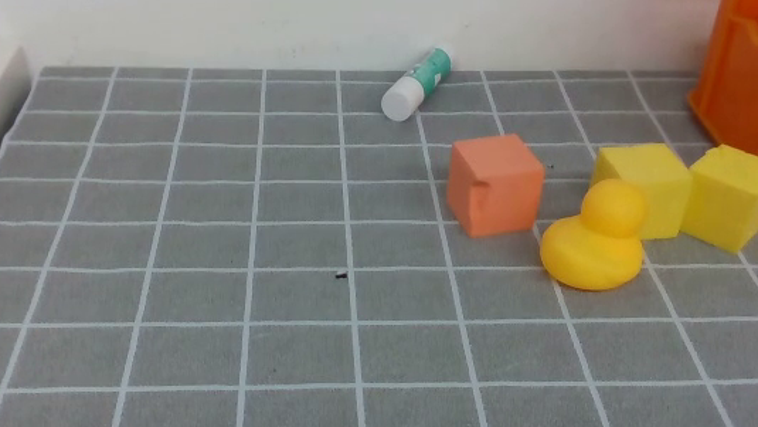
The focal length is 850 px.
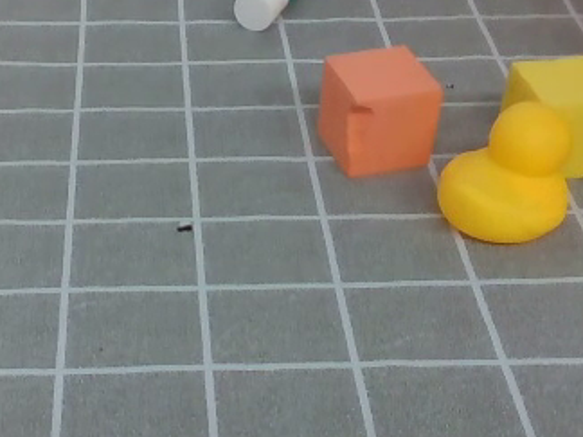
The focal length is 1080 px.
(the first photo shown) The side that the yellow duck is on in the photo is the right.
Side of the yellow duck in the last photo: right.
